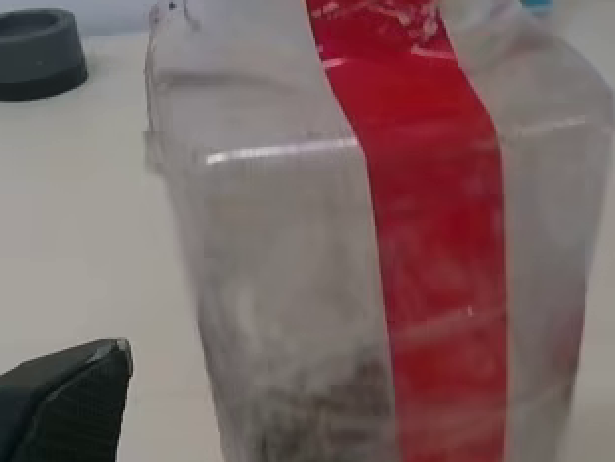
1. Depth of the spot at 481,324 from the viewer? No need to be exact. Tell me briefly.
Depth: 8cm.
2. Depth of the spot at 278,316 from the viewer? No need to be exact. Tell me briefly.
Depth: 8cm.
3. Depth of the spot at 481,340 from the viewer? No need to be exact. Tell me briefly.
Depth: 8cm.
